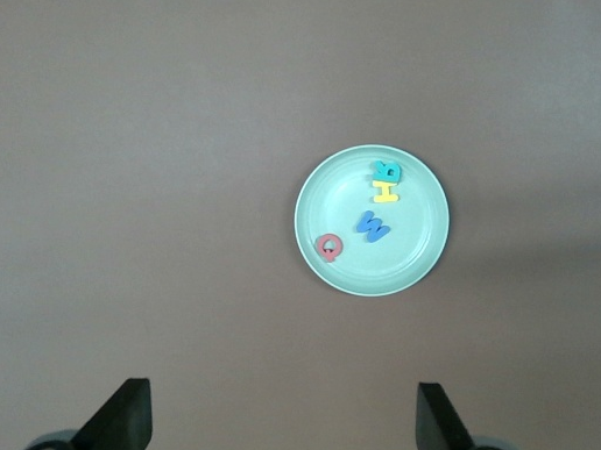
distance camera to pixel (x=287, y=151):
0.612 meters
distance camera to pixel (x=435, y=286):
0.612 meters
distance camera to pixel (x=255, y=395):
0.670 meters
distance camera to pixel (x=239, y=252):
0.641 meters
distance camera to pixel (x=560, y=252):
0.584 meters
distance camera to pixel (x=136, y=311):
0.674 meters
